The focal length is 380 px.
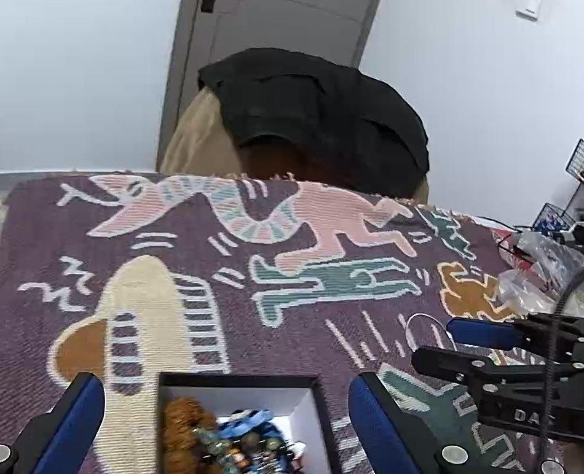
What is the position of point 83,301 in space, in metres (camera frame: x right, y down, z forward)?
(-0.174, 0.052, 0.281)

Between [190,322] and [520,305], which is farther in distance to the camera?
[520,305]

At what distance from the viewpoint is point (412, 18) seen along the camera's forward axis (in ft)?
4.46

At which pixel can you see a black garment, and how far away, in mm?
[313, 118], 666 mm

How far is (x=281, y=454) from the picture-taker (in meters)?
0.21

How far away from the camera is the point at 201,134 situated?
24.21 inches

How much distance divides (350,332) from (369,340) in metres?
0.02

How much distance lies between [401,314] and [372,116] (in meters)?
0.44

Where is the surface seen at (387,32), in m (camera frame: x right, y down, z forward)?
(0.468, -0.928, 1.514)

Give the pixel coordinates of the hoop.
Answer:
(427, 324)

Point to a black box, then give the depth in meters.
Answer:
[316,410], 0.217 meters

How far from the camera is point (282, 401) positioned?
232mm

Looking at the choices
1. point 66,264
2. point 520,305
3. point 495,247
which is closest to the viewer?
point 66,264

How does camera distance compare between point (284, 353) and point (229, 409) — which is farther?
point (284, 353)

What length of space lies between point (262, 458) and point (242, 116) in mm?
515

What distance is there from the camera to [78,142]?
146.2cm

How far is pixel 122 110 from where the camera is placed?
1463 mm

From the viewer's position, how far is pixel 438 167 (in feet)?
4.34

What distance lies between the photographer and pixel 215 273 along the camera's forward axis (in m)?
0.36

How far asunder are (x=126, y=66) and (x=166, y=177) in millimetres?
1230
